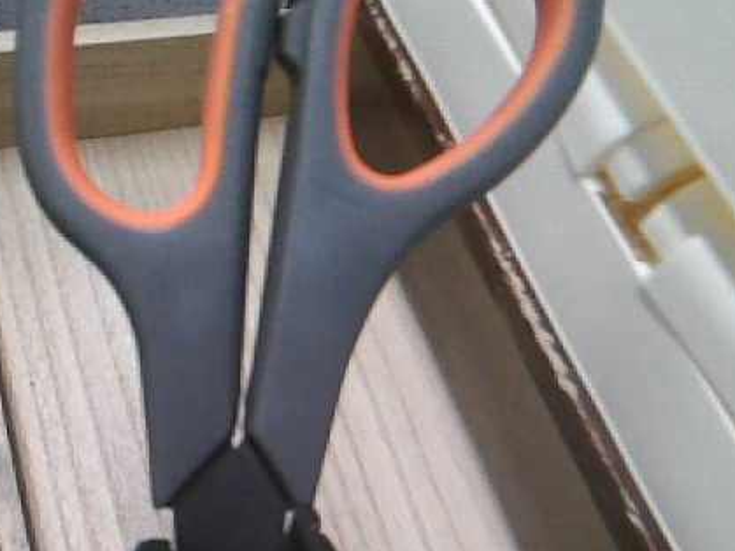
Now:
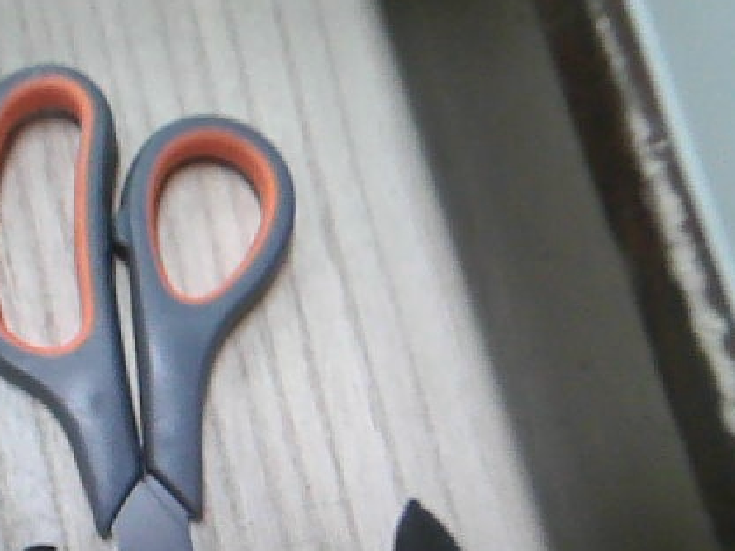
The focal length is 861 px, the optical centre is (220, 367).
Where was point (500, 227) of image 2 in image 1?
[457, 326]
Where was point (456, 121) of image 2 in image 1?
[423, 261]
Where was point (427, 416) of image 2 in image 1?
[416, 447]
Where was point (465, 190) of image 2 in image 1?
[432, 303]
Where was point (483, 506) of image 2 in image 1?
[458, 505]
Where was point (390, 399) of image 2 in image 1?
[391, 435]
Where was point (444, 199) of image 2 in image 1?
[418, 309]
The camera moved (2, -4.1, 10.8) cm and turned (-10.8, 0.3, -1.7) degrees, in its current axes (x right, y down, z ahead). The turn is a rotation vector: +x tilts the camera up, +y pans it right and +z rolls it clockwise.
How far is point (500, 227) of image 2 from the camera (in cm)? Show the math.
Match in image 1: (457, 326)
Lens distortion: small
Without the rotation = (457, 326) rotated by (10.8, -0.3, 1.7) degrees = (462, 167)
Shift in y = 167 - 227 = -60 px
Pixels from centre = 167 - 367 = -200 px
Depth = (focal length * move down - pixels from centre * move ahead) / shift = (861 * (-4.1) - (-200) * 10.8) / (-60) = (-3530.1 - (-2160)) / (-60) = -1370.1 / (-60) = 22.8 cm
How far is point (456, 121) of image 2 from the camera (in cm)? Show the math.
Match in image 1: (423, 261)
Lens distortion: small
Without the rotation = (423, 261) rotated by (10.8, -0.3, 1.7) degrees = (432, 97)
Shift in x = 432 - 456 = -24 px
Pixels from centre = 432 - 220 = 212 px
Depth = (focal length * move right - pixels from centre * move ahead) / shift = (861 * 2 - 212 * 10.8) / (-24) = (1722 - 2289.6) / (-24) = -567.6 / (-24) = 23.7 cm
